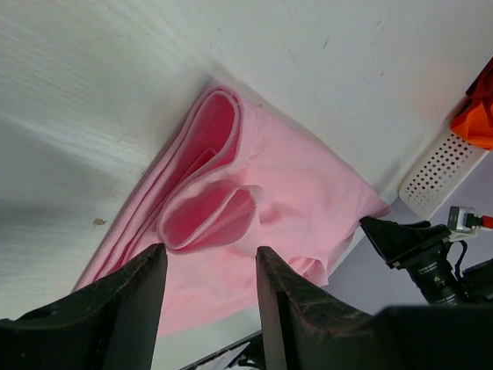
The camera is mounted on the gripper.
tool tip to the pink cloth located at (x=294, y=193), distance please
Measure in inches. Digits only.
6.4
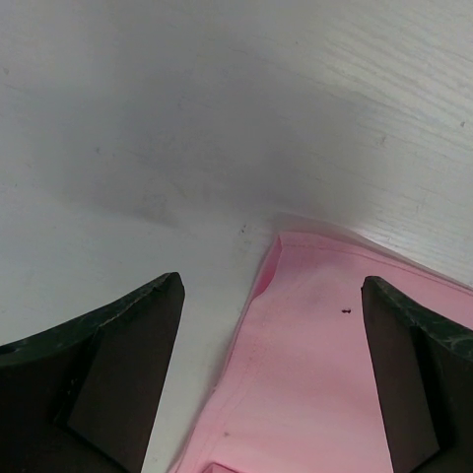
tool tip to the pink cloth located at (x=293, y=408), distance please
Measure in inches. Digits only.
4.4
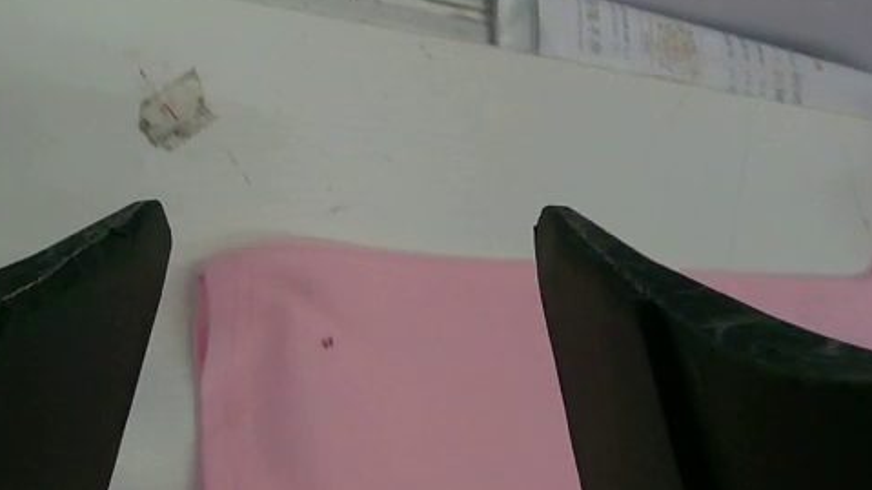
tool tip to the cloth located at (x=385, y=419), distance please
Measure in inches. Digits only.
5.3
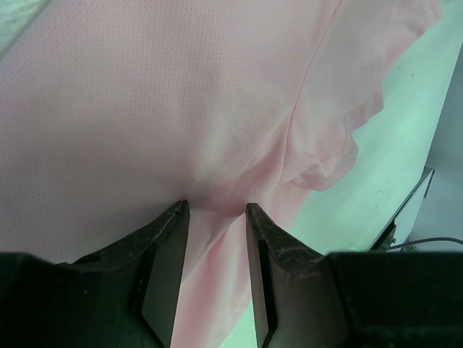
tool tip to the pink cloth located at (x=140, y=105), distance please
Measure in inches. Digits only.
2.6
